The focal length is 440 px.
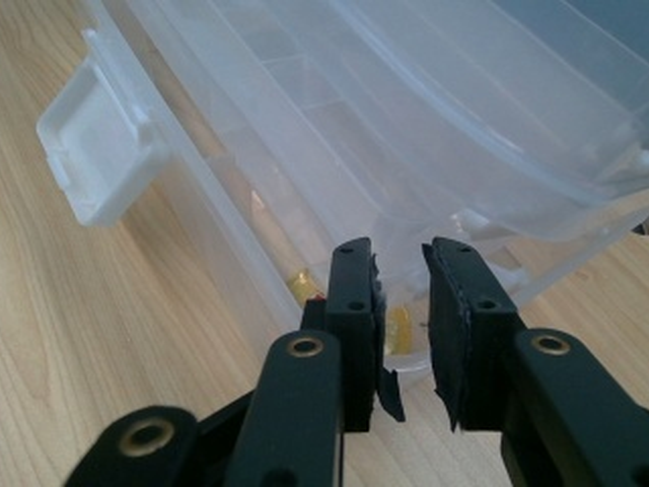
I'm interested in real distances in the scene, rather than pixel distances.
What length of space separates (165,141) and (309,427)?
148 mm

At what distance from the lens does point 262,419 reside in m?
0.057

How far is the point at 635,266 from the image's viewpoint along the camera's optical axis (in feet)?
0.975

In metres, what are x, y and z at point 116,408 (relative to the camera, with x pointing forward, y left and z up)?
(0.204, 0.092, -0.073)

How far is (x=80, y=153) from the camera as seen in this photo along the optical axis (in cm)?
20.5

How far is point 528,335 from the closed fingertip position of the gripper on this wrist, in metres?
0.043

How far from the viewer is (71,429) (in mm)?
197

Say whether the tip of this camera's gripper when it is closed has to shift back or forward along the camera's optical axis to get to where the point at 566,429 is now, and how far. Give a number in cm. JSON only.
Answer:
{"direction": "back", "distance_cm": 6.0}

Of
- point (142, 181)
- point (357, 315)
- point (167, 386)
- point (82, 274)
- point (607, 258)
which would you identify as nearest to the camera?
point (357, 315)

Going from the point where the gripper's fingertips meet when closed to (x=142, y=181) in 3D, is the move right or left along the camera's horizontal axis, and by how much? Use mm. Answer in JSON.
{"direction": "left", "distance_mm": 93}

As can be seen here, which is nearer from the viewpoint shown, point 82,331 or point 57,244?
point 82,331

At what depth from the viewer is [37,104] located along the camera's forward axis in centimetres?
29.9

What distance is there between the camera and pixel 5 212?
252 millimetres

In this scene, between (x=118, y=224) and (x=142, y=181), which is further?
(x=118, y=224)

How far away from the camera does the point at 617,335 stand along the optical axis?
262mm

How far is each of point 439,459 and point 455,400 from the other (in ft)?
0.492

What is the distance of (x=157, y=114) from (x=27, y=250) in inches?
4.91

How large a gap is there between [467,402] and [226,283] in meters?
0.186

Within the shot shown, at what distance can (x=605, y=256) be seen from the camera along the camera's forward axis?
0.299 m

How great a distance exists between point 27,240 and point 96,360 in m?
0.080

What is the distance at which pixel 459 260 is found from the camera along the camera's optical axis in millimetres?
94

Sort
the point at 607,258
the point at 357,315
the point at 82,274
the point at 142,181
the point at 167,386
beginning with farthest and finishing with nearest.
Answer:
the point at 607,258 → the point at 82,274 → the point at 167,386 → the point at 142,181 → the point at 357,315

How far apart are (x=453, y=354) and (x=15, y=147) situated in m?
0.294

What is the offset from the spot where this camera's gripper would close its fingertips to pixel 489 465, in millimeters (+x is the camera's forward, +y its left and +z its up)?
(97, -62, -101)

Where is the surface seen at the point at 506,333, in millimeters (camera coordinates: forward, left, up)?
(74, -32, -16)

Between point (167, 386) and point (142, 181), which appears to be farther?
point (167, 386)

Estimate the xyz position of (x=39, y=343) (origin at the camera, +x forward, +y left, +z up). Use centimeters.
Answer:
(21.5, 13.1, -4.6)
